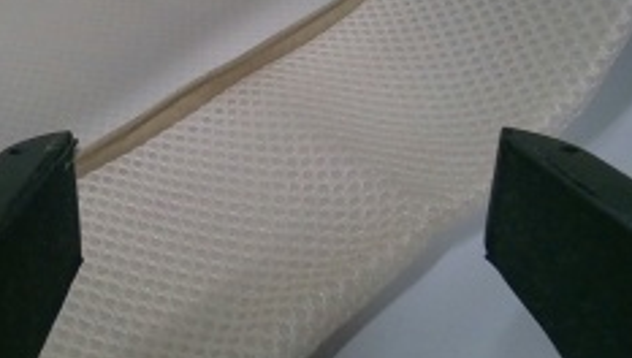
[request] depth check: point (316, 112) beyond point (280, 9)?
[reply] No.
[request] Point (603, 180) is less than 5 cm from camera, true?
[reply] No.
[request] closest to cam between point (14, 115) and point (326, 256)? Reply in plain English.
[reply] I'd say point (326, 256).
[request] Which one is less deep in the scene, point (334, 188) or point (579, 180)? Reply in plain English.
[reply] The nearer one is point (579, 180).
